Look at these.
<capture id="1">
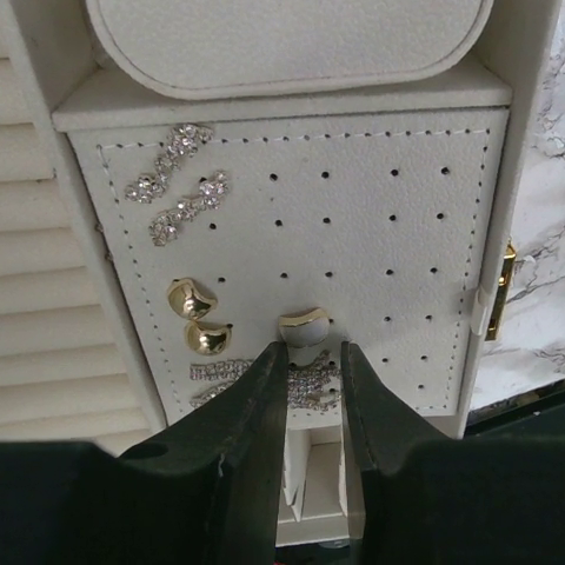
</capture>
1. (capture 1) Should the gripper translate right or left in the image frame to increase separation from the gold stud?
Right.
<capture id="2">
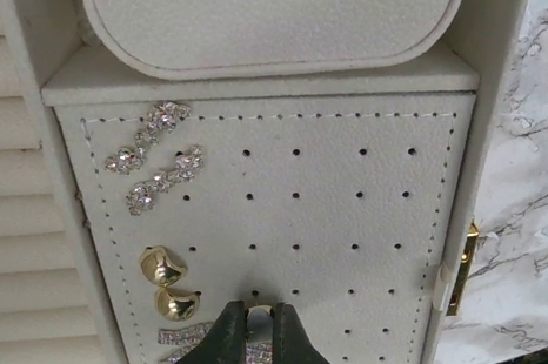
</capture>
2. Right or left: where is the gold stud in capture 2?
Left.
